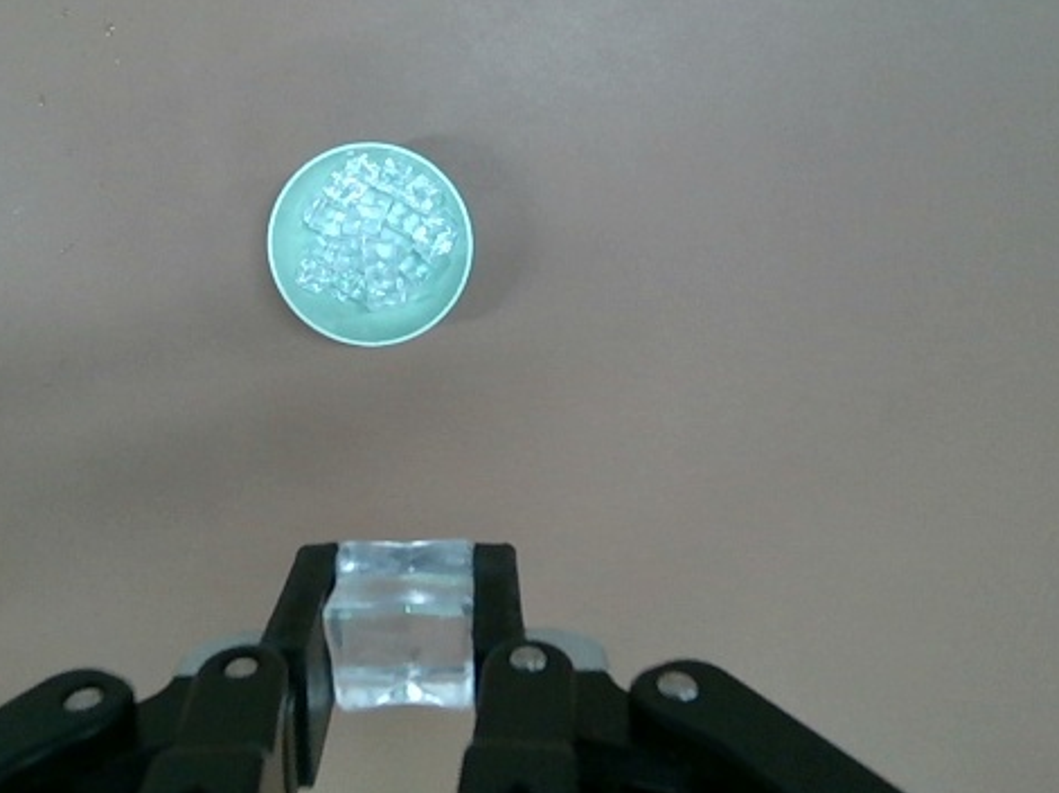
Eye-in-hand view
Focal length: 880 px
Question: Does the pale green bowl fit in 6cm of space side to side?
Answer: no

